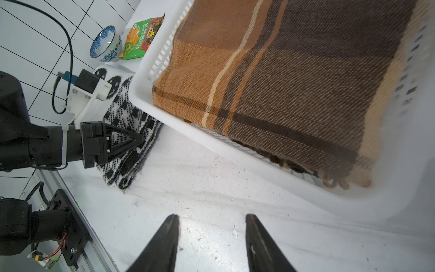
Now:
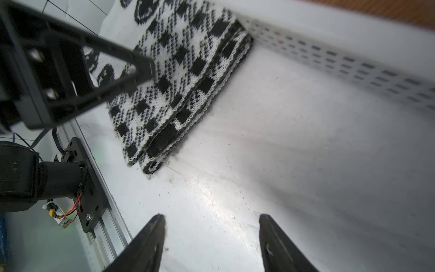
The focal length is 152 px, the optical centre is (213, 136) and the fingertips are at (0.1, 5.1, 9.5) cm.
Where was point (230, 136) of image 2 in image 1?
[169, 165]
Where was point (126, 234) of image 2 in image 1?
[106, 257]
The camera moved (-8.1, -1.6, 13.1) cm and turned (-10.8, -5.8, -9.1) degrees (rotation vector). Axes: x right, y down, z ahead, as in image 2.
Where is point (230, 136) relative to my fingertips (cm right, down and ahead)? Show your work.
Same point in image 1: (169, 165)
Lens distortion: small
Corrected for the turn = (169, 165) rotated by (10.8, 5.8, 9.1) degrees = (184, 130)
Parallax in x = 184 - 230 = -46 px
Pixels from centre = 184 - 213 = -29 px
Depth = (focal length × move right - pixels from centre × move ahead) / parallax = (152 × (-8.1) - (-29) × 13.1) / (-46) = (-1231.2 - (-379.9)) / (-46) = -851.3 / (-46) = 18.5 cm
Right of the camera = (x - centre x) × depth / focal length = (230 - 213) × 18.5 / 152 = 2.1 cm
Down from the camera = (y - centre y) × depth / focal length = (136 - 136) × 18.5 / 152 = 0.0 cm
Offset = (right, down, depth) - fingertips = (2.1, 0.0, 18.5) - (0.1, 5.1, 9.5) = (2.0, -5.1, 9.0) cm
Between the fingers? no
